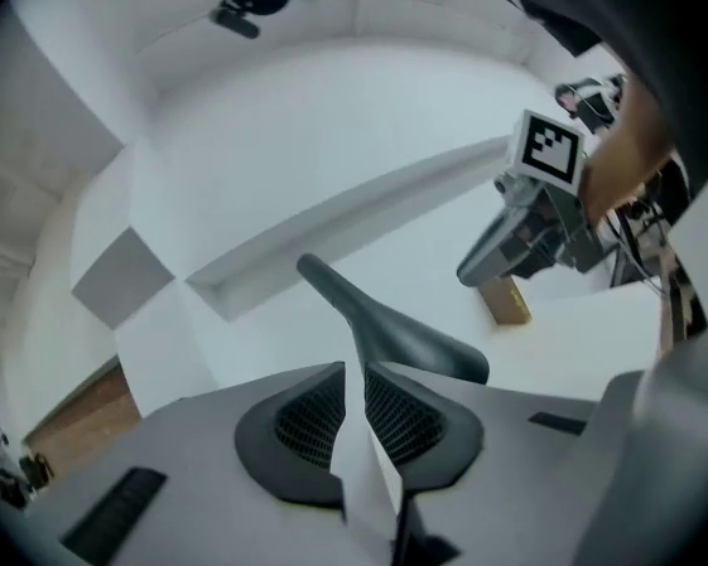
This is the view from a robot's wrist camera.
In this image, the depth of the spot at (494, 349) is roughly 59.5 cm.
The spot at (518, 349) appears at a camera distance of 50.0 cm.
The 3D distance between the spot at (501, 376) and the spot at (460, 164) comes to 96.8 cm.
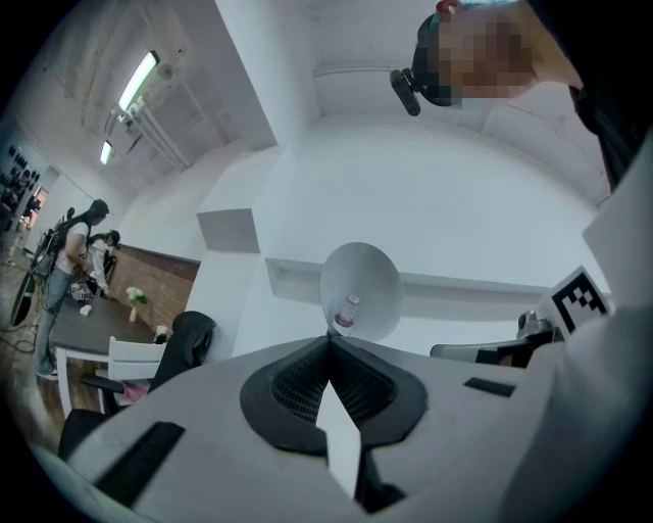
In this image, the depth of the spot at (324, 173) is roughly 83.1 cm.
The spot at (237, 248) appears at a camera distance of 67.7 cm.
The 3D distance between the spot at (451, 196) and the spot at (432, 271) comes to 45.7 cm.
